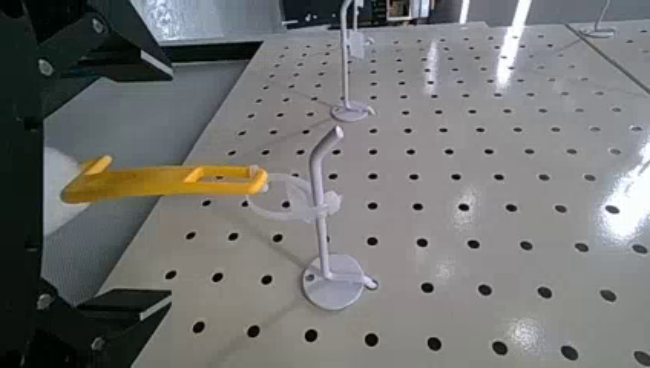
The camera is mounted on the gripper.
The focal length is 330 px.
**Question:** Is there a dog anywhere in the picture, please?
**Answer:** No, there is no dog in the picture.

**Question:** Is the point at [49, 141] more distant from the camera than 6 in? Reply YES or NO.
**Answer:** YES

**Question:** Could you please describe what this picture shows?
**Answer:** A yellow tool with a translucent loop at its tip is held near a white metal peg on a light-coloured board full of holes, with black gripper parts at the left edge.

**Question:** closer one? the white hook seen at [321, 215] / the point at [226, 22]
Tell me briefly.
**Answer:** the white hook seen at [321, 215]

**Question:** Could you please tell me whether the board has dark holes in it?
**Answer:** Yes, the board is covered with dark holes.

